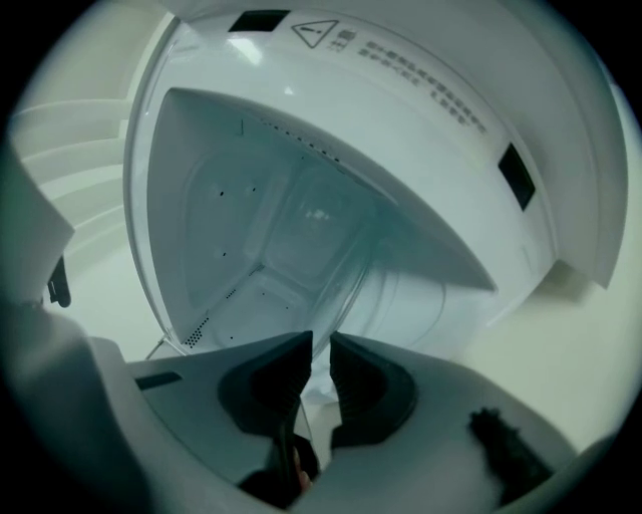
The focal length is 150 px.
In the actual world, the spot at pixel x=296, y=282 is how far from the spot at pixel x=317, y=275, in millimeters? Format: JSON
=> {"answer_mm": 55}
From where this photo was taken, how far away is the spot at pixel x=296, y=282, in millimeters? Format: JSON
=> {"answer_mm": 358}
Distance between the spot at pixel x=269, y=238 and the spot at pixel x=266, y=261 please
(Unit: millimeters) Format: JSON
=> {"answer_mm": 58}
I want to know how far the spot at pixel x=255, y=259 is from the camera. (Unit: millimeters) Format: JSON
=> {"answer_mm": 326}
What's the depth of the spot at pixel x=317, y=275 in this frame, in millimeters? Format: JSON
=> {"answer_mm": 350}
